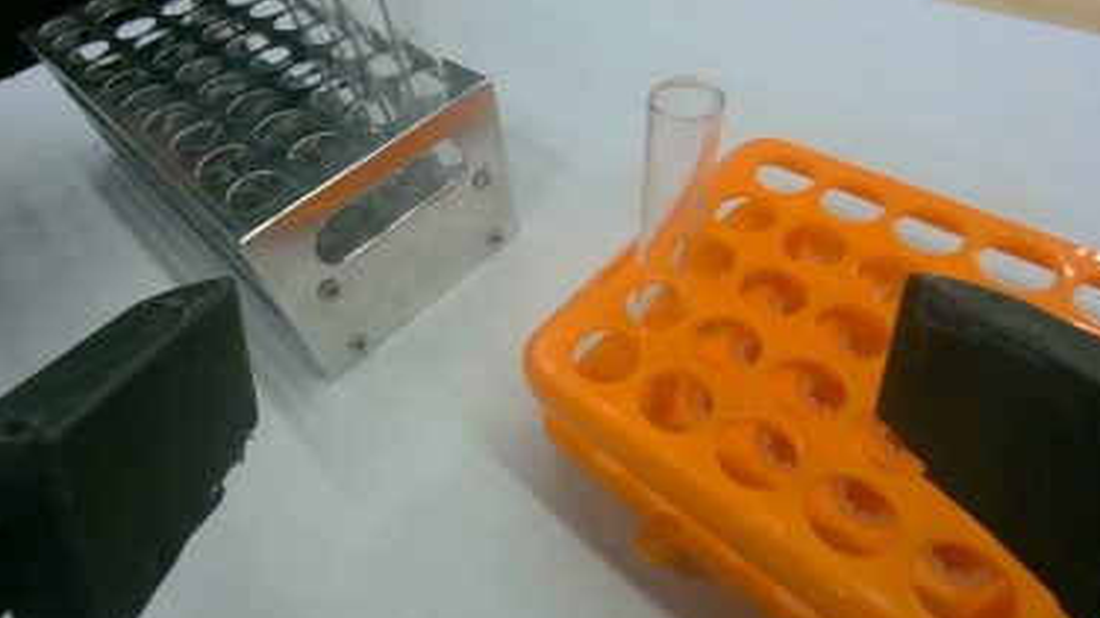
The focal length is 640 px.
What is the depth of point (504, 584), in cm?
18.3
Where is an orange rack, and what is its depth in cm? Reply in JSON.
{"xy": [710, 407], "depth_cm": 15.6}
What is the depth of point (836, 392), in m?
0.154
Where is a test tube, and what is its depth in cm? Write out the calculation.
Pixel: (686, 101)
Endpoints: (642, 199), (707, 204)
Apparent size = √((707 - 642)² + (204 - 199)²) = 65 px
Real size ≈ 1.4 cm
Distance from the camera = focal length × real size / apparent size = 640 × 1.4 / 65 = 13.8 cm
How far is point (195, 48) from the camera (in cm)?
27.0
